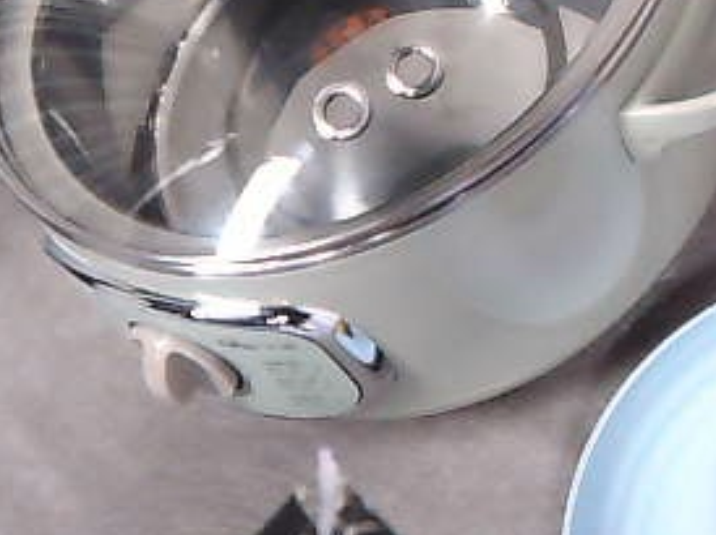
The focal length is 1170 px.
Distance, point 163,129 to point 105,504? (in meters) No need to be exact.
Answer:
Approximately 0.15 m
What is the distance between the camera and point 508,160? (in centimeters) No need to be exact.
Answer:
Approximately 31 cm
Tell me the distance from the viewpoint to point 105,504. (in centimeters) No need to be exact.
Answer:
Approximately 46 cm
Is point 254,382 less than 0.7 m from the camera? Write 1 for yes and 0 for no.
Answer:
1
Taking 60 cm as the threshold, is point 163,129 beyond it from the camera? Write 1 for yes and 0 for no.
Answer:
0
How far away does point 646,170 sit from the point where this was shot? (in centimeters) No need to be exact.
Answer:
Approximately 34 cm
